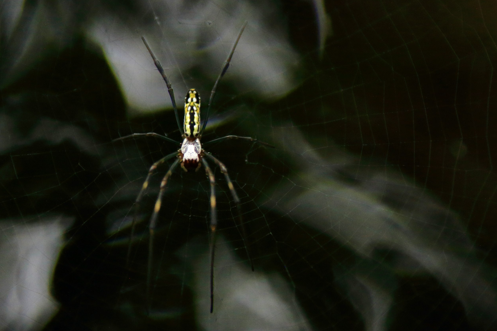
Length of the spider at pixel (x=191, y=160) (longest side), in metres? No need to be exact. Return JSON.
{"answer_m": 0.09}
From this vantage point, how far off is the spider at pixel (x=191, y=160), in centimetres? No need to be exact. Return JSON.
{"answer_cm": 14}
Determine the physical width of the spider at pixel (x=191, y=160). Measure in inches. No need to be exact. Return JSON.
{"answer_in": 2}
